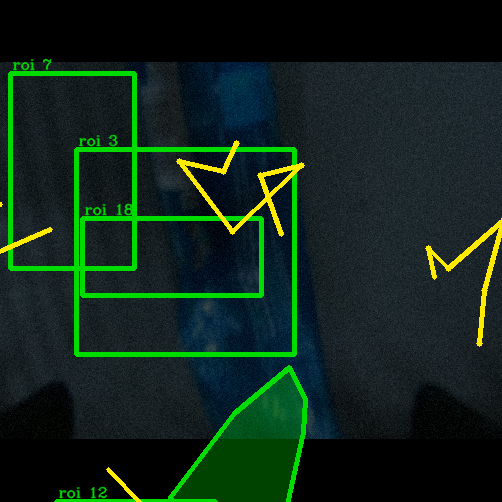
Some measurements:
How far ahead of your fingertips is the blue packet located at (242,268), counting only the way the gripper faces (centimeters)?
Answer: 7.9
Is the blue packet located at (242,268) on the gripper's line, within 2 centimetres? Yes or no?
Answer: Yes
